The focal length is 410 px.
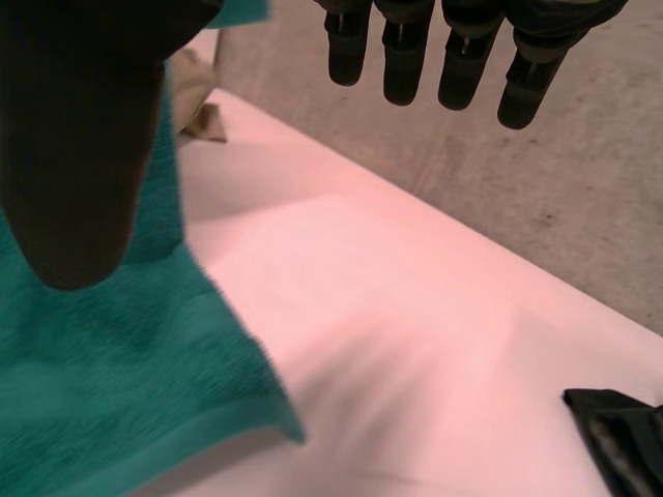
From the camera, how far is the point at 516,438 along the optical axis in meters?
0.33

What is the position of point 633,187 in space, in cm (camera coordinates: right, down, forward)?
(42.5, -8.0, 56.1)

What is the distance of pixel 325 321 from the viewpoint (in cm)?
37.2

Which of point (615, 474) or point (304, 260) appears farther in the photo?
point (304, 260)

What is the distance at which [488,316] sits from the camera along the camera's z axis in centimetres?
45.9

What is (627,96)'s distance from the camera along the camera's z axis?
0.54 metres

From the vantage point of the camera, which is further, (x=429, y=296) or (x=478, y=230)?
(x=478, y=230)

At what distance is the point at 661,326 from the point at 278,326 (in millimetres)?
571

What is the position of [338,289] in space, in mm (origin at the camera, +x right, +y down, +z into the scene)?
(11, 45, 414)

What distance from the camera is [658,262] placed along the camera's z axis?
56.7 cm

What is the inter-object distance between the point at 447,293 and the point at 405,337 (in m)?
0.11

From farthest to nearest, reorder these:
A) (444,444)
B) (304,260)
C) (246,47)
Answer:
(246,47)
(304,260)
(444,444)

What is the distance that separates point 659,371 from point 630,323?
0.377 ft

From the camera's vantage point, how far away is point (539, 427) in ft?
1.12

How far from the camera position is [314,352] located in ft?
1.11

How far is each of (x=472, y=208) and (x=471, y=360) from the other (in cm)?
35.6

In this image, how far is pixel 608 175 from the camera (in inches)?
22.51

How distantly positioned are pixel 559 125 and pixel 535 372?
375mm

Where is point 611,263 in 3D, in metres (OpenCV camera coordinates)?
(0.418, 0.027, 0.596)

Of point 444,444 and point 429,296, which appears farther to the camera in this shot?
point 429,296

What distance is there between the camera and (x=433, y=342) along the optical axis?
0.39 meters

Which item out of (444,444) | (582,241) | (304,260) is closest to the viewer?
(444,444)

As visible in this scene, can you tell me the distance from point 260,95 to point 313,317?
0.66 metres
